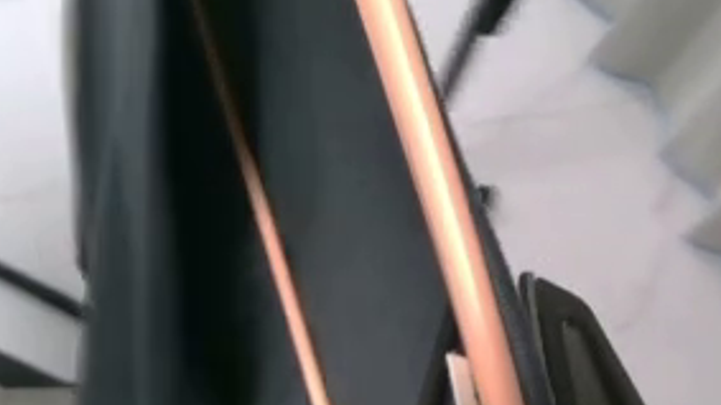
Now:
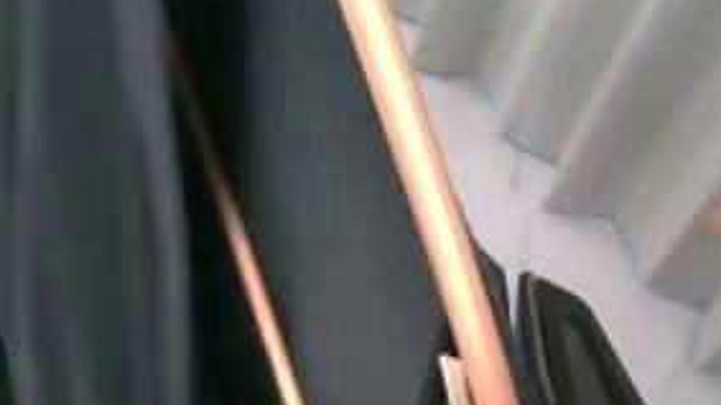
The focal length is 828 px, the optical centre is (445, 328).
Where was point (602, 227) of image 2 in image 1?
out of view
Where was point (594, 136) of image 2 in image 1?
out of view
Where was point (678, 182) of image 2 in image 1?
out of view
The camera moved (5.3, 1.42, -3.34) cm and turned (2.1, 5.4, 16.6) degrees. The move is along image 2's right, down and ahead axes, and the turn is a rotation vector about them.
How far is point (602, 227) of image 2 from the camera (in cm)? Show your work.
Same point in image 1: out of view, so can't triangulate
Estimated depth ≈ 158.3 cm
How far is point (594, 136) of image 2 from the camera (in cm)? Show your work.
Same point in image 1: out of view, so can't triangulate
Estimated depth ≈ 145.4 cm
